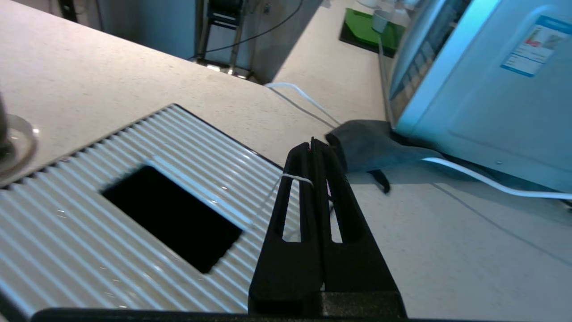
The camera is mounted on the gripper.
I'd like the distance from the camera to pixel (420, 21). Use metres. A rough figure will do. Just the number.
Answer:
0.46
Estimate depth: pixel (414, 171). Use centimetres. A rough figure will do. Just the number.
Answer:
45
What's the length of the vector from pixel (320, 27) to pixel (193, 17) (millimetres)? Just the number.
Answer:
968
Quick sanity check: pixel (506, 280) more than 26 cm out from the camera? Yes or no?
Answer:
yes
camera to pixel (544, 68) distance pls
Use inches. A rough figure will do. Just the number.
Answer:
15
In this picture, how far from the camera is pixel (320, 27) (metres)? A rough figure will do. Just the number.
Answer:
0.86
